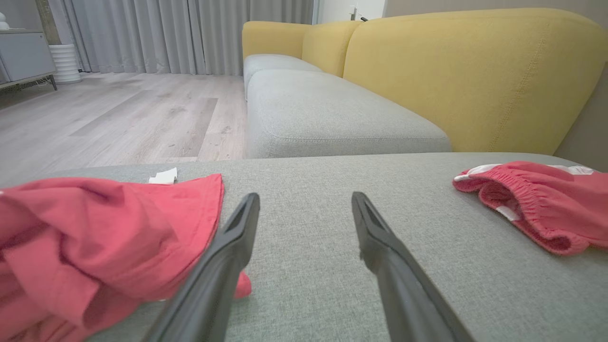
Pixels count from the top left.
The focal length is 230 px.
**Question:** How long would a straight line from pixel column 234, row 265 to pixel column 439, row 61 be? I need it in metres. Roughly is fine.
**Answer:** 0.94 metres

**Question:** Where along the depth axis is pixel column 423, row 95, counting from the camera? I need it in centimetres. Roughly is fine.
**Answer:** 83 centimetres

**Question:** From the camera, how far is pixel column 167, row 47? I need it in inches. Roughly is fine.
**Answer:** 112 inches

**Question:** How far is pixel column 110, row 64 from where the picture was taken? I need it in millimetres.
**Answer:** 2764 millimetres

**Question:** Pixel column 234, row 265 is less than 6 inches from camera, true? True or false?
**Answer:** true

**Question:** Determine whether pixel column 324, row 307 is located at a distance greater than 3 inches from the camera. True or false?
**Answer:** true

